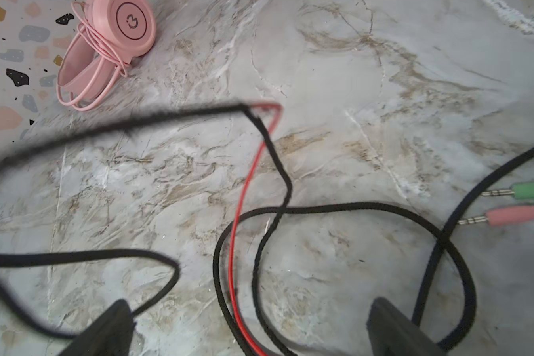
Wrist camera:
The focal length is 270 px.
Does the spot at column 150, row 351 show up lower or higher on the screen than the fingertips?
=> lower
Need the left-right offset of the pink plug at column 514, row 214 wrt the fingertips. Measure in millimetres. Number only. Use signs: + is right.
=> +152
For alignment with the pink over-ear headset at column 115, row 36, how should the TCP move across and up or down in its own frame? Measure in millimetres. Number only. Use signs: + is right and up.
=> -204, +61
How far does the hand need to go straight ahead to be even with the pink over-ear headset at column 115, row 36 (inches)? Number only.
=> 15.3
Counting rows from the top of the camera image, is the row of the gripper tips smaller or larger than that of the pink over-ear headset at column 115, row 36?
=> larger
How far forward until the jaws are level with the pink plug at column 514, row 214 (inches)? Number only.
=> 2.3
